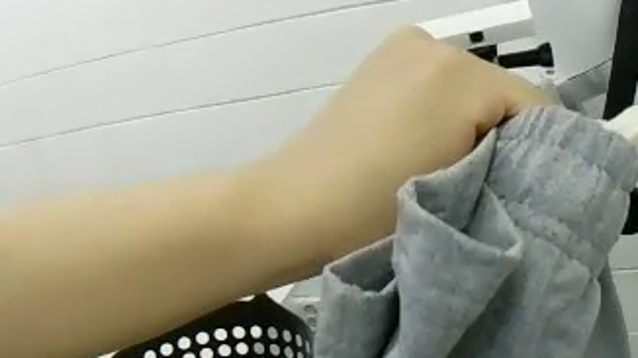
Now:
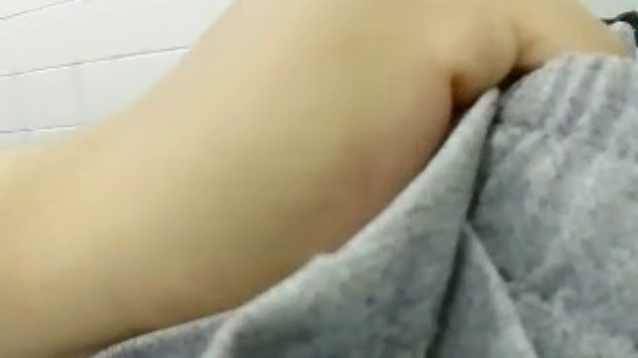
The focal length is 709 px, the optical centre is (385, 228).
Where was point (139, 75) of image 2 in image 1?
[98, 146]
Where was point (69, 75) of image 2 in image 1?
[29, 151]
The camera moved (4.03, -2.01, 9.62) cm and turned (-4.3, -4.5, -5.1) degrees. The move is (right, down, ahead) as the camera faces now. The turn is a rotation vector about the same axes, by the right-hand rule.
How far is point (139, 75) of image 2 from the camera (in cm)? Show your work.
Same point in image 1: (98, 146)
Lens distortion: too large to triangulate
Estimated depth ~ 187.5 cm
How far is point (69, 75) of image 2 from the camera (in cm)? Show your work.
Same point in image 1: (29, 151)
Lens distortion: too large to triangulate
Estimated depth ~ 193.5 cm
